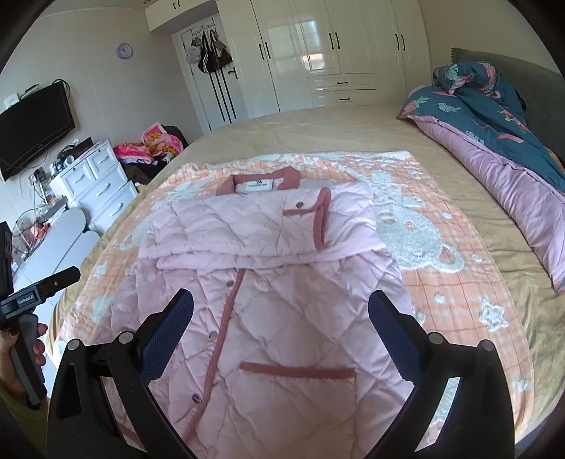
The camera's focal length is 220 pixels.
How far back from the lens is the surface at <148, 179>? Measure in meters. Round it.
1.50 meters
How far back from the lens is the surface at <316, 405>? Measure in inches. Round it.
7 inches
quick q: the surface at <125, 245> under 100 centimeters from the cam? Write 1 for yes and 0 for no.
1
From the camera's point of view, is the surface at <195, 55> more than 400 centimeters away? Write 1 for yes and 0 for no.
0
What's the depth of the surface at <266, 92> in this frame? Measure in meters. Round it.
2.22 meters
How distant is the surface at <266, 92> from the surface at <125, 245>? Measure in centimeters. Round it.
241 centimeters
